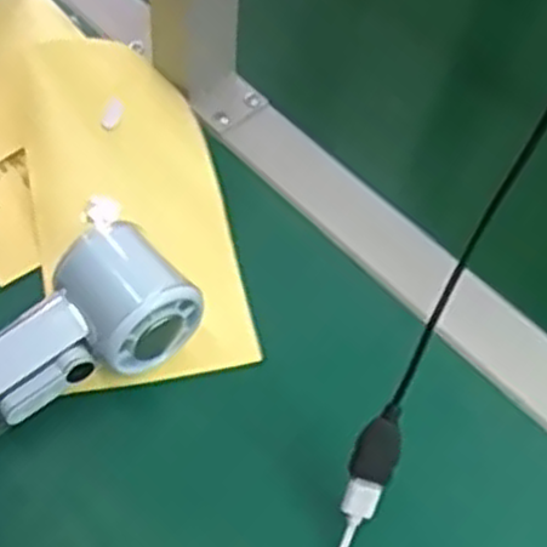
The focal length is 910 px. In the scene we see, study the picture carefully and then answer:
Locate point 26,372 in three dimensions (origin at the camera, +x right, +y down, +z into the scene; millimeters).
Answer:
(-117, 47, 420)

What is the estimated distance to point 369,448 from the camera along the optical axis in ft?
1.327

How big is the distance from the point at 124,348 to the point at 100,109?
163 mm

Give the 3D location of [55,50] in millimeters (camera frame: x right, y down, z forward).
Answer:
(-133, -136, 544)

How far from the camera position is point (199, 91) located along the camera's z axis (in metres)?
0.563

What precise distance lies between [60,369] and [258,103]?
9.08 inches

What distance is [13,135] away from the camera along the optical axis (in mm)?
527

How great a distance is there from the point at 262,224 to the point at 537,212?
39.5 cm

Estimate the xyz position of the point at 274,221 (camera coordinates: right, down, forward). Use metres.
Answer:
(0.000, -0.028, 0.501)

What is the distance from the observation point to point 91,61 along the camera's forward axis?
20.88 inches

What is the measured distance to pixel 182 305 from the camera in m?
0.439

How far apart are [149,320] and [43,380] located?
5.9 centimetres

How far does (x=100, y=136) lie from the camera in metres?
0.517

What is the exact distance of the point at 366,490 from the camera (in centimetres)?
40.3

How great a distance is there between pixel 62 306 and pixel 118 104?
14.5 cm

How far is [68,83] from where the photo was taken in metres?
0.531

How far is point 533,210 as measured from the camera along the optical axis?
32.44 inches
